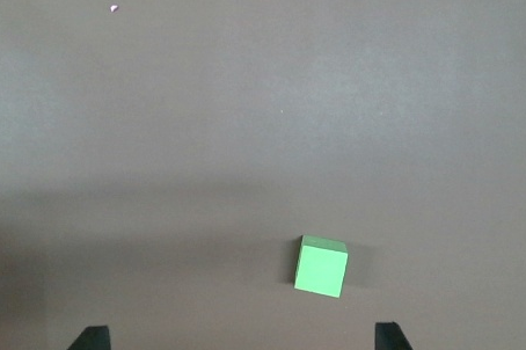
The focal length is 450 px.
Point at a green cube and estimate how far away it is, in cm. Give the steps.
Pixel: (323, 257)
Edges: (299, 261), (344, 270)
Size in the image = √((344 - 299)² + (270 - 261)²) = 46 px
True size ≈ 6.0 cm
Distance from the camera = focal length × true size / size in the image = 450 × 6.0 / 46 = 58.7 cm
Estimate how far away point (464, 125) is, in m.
0.618
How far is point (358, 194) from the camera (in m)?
0.629
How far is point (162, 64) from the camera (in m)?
0.618
